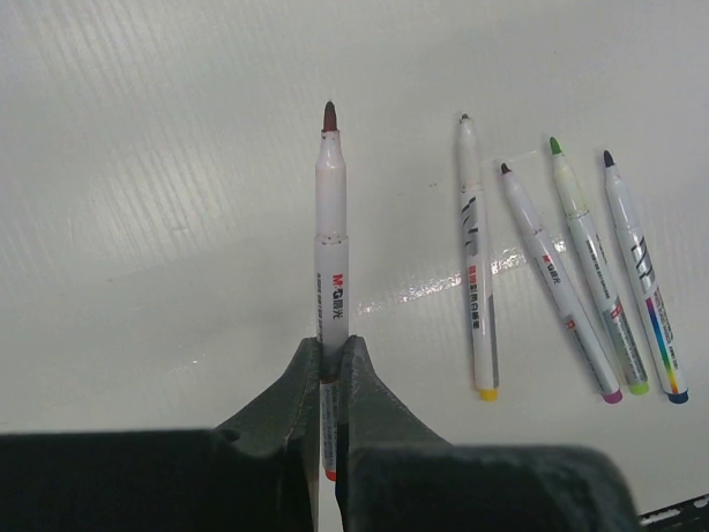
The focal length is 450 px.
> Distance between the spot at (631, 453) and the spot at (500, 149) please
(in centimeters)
Around 17.9 cm.
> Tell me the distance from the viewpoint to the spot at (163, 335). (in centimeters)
Around 19.6 cm.
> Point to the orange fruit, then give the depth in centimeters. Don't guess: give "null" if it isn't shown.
null
